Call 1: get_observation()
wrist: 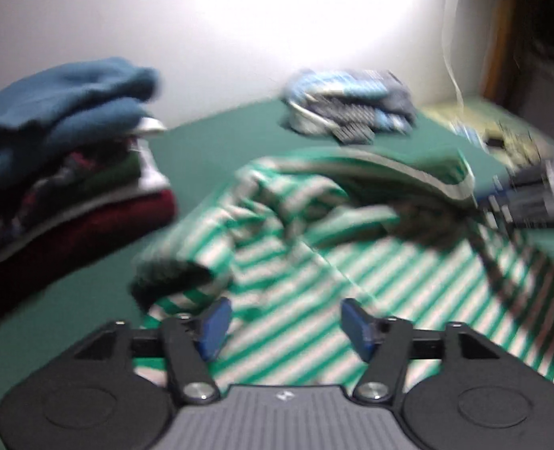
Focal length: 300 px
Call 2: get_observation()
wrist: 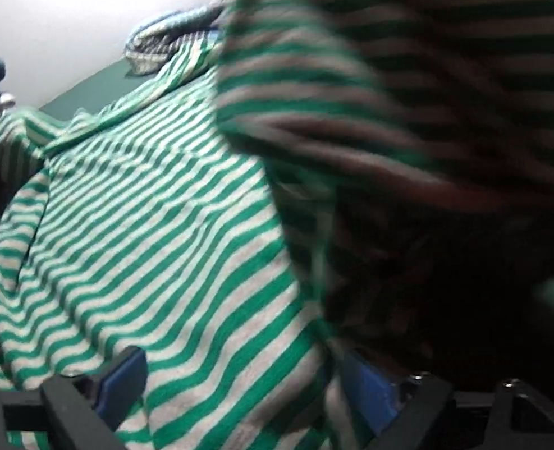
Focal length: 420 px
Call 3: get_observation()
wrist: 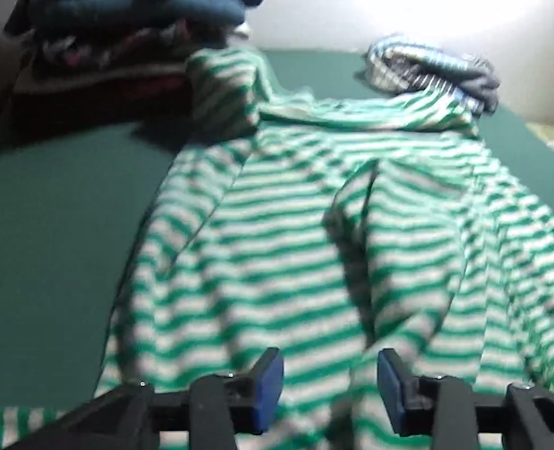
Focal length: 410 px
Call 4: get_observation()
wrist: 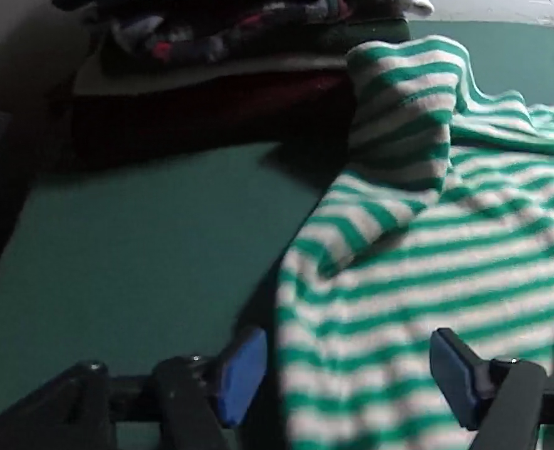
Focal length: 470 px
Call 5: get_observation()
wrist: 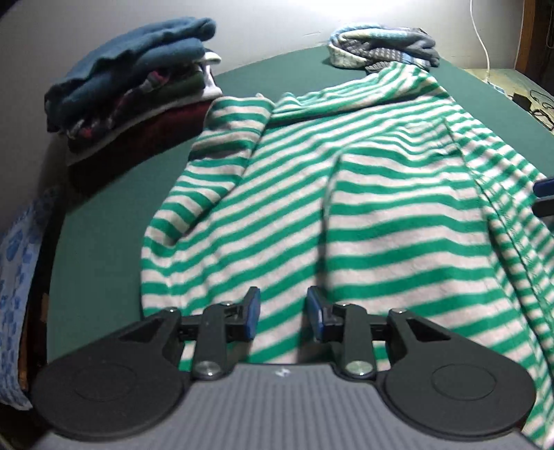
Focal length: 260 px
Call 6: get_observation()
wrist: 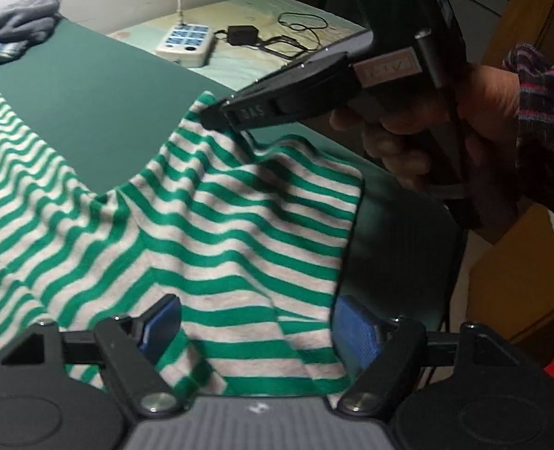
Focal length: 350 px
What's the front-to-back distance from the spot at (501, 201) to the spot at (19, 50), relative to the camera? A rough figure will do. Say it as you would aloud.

Fifteen centimetres

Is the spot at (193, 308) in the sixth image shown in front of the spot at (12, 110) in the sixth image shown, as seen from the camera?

Yes

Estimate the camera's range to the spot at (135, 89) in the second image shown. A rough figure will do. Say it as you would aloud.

Fifty-seven centimetres

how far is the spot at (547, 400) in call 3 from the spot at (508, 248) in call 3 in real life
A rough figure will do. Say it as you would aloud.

Twenty-seven centimetres

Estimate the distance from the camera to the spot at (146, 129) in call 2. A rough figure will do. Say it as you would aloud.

Forty-six centimetres

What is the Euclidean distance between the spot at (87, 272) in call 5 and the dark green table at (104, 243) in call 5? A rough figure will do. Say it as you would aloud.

Four centimetres

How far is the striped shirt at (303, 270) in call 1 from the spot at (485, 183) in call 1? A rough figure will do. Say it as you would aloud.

Thirty centimetres

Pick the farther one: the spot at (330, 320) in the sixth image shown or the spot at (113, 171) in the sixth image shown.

The spot at (113, 171) in the sixth image shown

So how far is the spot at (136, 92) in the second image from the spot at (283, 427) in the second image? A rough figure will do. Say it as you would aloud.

Fifty-two centimetres

